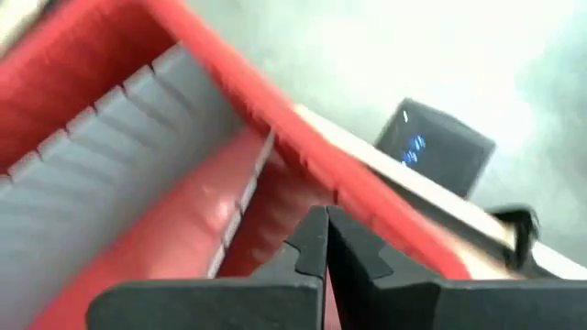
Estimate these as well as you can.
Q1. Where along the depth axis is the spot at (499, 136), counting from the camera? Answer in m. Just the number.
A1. 1.143

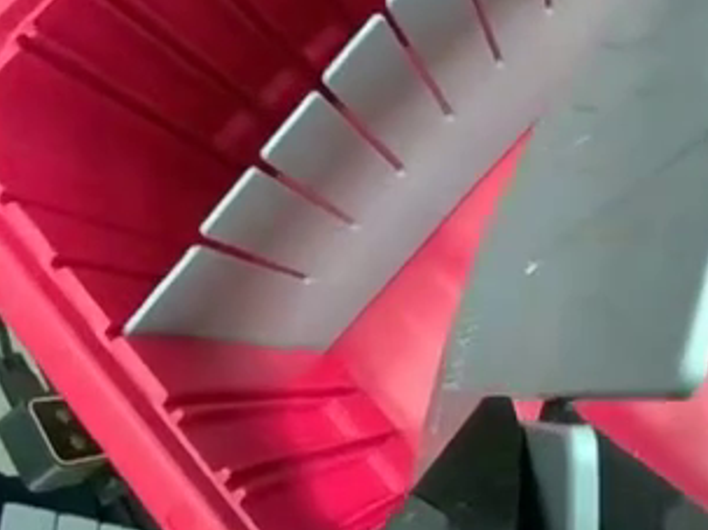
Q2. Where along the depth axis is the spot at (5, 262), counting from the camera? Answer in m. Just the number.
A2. 0.217

